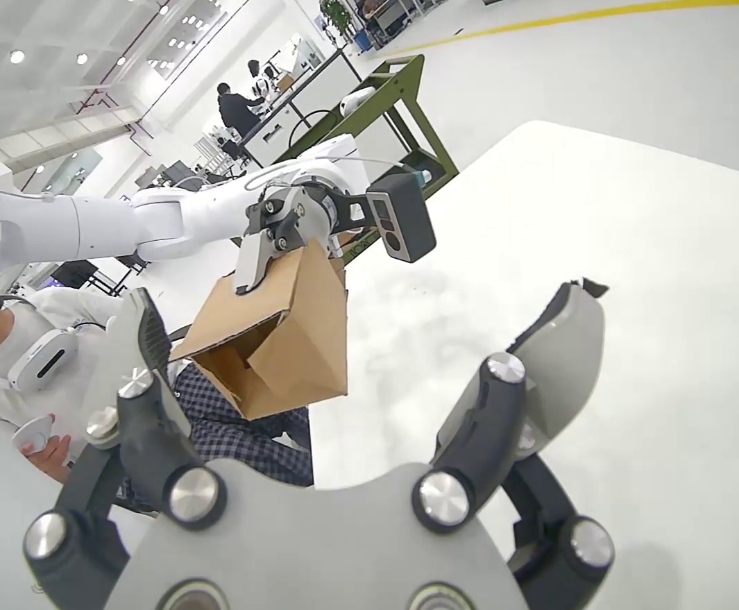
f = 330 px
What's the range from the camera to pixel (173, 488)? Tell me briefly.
Approximately 5.9 cm.
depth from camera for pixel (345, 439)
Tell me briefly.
About 46.8 cm from the camera.
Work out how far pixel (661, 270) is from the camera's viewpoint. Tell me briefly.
Somewhere near 33.3 cm.
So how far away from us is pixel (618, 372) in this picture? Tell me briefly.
Roughly 31.5 cm from the viewpoint.
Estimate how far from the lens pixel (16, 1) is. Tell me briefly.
Close to 249.7 cm.
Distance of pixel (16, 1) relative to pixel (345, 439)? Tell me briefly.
Estimated: 549.1 cm.
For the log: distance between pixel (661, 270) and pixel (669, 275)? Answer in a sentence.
My estimate is 0.9 cm.
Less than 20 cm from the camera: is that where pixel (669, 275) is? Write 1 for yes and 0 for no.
0
